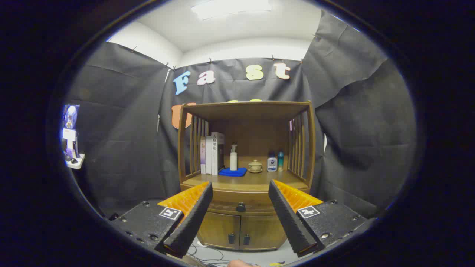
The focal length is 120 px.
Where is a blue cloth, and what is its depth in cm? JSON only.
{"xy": [226, 171], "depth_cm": 69.8}
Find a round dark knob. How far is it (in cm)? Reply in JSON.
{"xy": [241, 206], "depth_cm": 37.9}
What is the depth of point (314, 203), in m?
0.075
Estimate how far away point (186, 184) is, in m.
0.447
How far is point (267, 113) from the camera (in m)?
0.633
